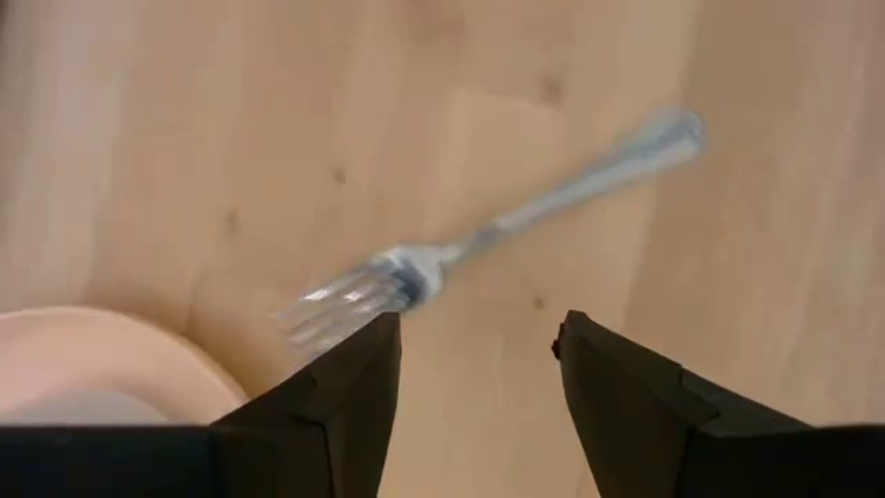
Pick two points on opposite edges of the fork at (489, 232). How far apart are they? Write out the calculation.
Physical size ≈ 19.8 cm
Edge pixels: (286, 336), (703, 125)
Size in the image = √((703 − 286)² + (336 − 125)²) = 467 px
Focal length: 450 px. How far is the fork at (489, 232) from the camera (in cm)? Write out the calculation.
Depth = focal length × physical size / size in the image = 450 × 19.8 / 467 = 19.1 cm
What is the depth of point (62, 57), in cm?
19.5
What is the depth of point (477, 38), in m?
0.188
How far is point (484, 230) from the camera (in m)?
0.190
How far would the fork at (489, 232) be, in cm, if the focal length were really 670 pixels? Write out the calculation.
Depth = focal length × physical size / size in the image = 670 × 19.8 / 467 = 28.4 cm
